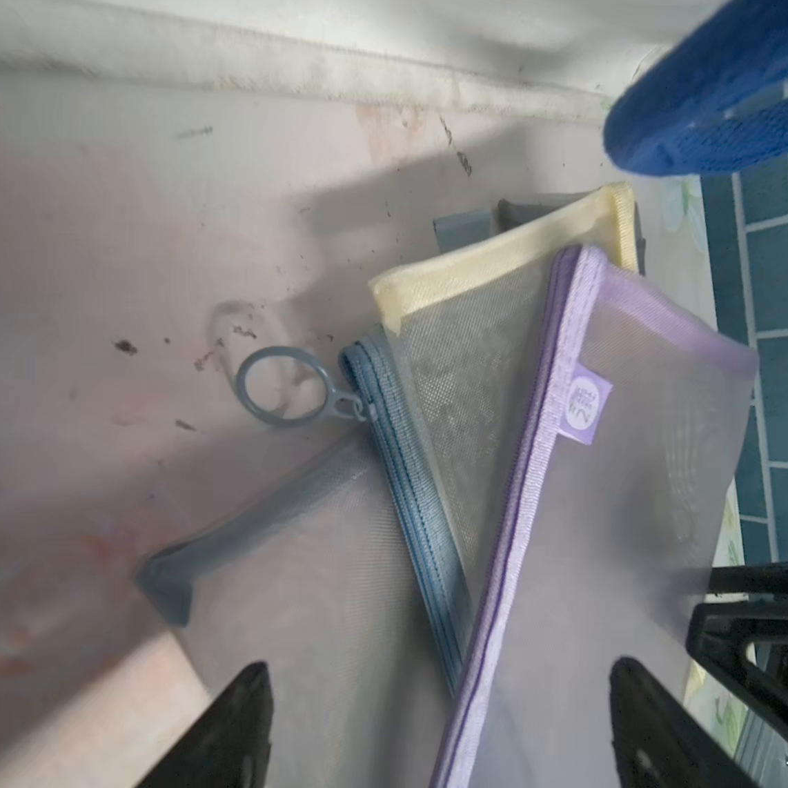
Query: Exercise: find the lateral displacement from the fingertips to the canvas bag near <223, 25>.
Result: Left by 46 millimetres
Query: How much more must the gripper move forward for its fingers to be level with the canvas bag near <223, 25>?
Result: 57 millimetres
